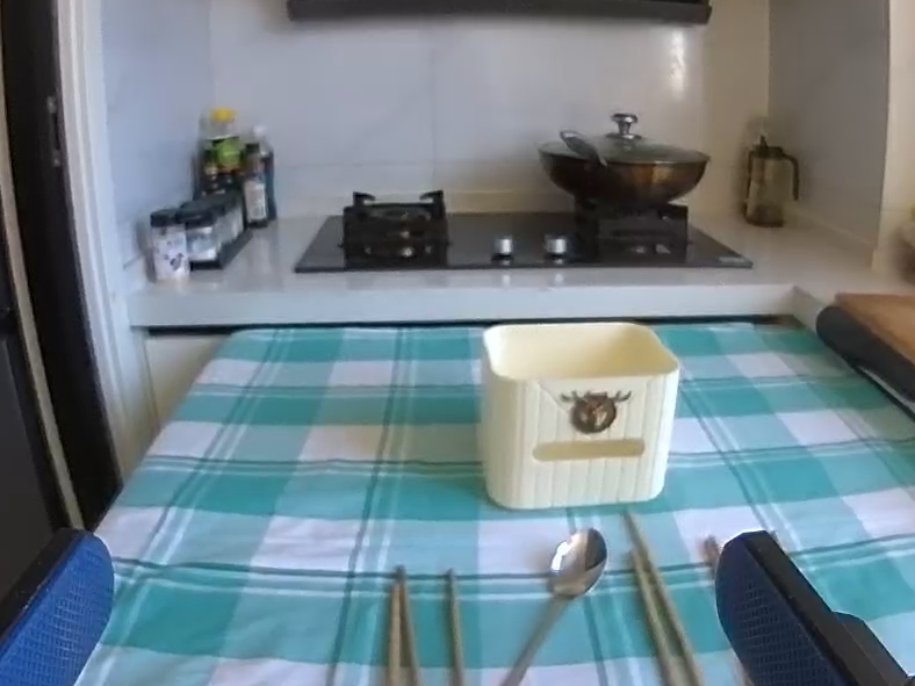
Left/right direction to push the stove located at x=375, y=232 to the metal spoon located at x=576, y=562: right.
Against the cream utensil holder located at x=576, y=399, in depth from the camera, the stove located at x=375, y=232 is farther.
Horizontal move in the image needed to bring the wok located at x=621, y=170 to the stove located at x=375, y=232: left.
compared to the cream utensil holder located at x=576, y=399, the stove located at x=375, y=232 is more to the left in this shot.
the depth move for the stove located at x=375, y=232 to reach the metal spoon located at x=576, y=562, relative to the camera, is closer
the depth move for the wok located at x=621, y=170 to reach the cream utensil holder located at x=576, y=399, relative to the camera, is closer
the on-screen vertical direction for getting the wok located at x=621, y=170 to the metal spoon located at x=576, y=562 is down
